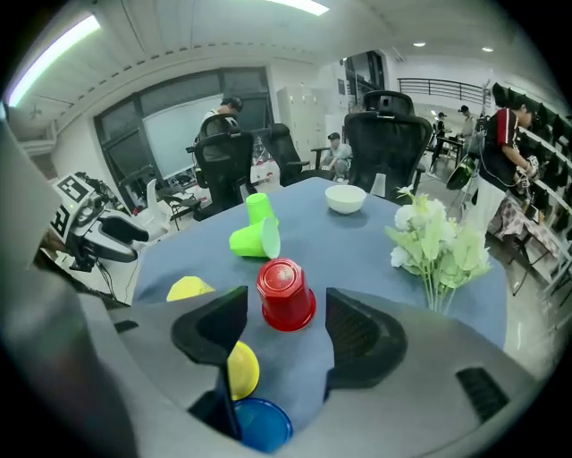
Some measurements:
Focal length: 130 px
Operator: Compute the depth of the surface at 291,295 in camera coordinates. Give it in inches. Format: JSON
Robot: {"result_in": 5}
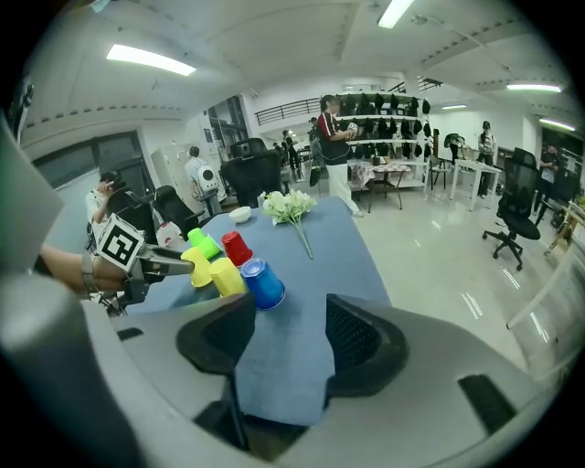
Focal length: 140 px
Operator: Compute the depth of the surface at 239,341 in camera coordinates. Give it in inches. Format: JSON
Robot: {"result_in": 3}
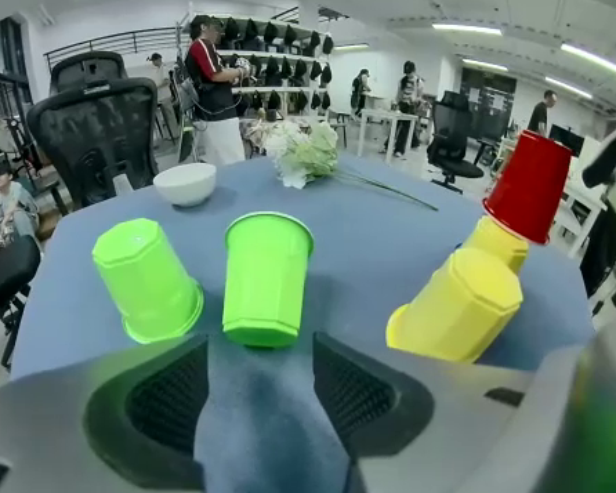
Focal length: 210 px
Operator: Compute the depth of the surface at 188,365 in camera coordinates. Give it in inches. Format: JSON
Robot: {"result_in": 3}
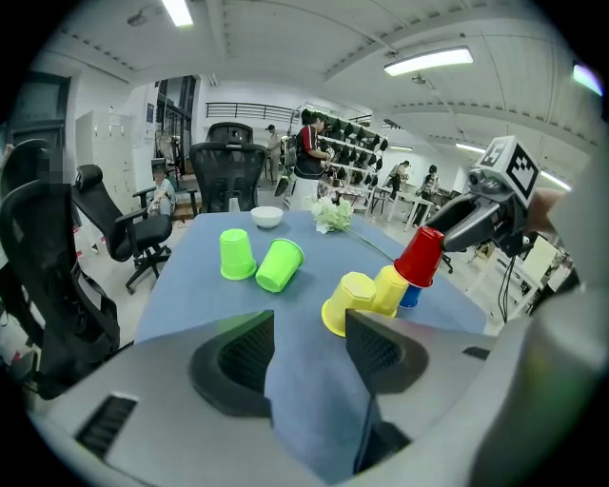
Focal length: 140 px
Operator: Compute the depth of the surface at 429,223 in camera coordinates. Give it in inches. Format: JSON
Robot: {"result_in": 8}
